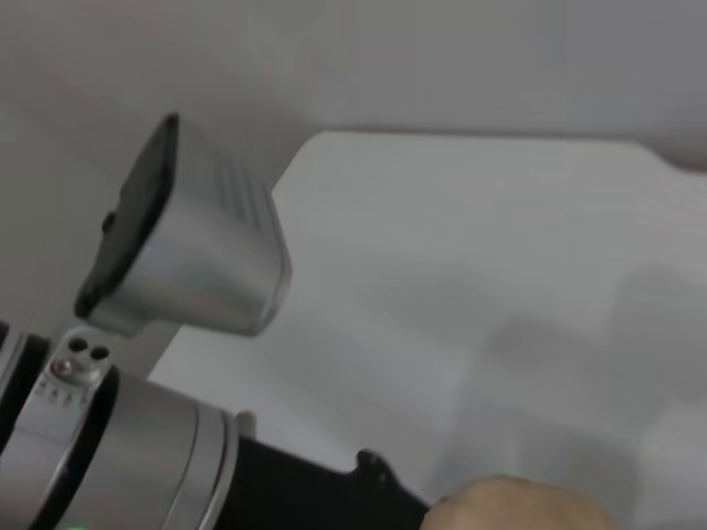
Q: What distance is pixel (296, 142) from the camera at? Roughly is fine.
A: Approximately 78 centimeters.
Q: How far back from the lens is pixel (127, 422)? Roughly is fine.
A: Approximately 19 centimeters.
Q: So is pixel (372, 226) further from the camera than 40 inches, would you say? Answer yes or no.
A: No
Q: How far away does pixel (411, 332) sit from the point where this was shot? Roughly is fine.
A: 50 centimeters from the camera.
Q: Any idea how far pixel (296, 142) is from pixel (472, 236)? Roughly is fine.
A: Just about 34 centimeters.
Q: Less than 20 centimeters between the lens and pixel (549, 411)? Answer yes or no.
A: No
